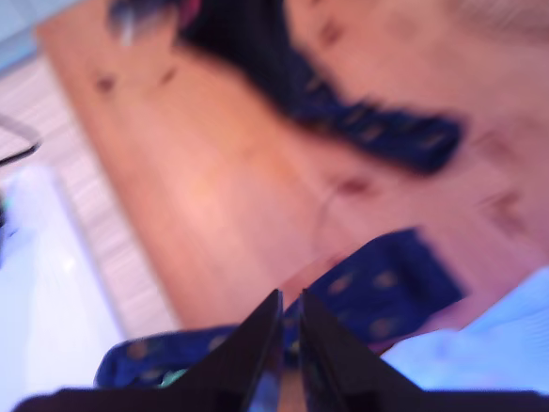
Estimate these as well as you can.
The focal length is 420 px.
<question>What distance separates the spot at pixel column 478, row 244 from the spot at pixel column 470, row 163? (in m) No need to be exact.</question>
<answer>0.08</answer>
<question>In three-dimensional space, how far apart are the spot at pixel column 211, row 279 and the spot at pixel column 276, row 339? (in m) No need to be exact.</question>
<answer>0.29</answer>
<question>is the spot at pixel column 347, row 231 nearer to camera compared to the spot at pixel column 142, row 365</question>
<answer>no</answer>
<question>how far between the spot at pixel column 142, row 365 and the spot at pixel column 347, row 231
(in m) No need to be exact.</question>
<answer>0.20</answer>
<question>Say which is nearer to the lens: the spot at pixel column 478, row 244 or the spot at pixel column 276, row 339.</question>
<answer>spot at pixel column 276, row 339</answer>
